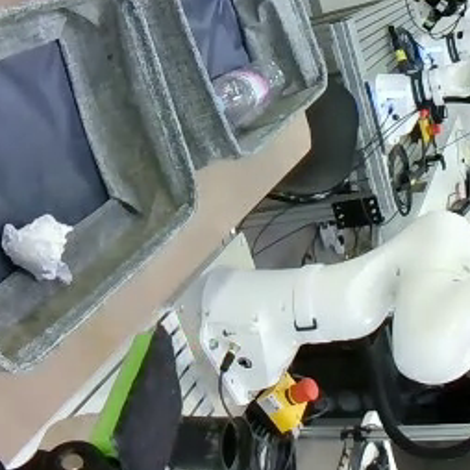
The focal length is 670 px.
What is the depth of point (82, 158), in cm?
57.8
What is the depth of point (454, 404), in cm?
374.3
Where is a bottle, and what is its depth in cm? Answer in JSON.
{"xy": [247, 91], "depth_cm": 79.2}
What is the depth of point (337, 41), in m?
1.937
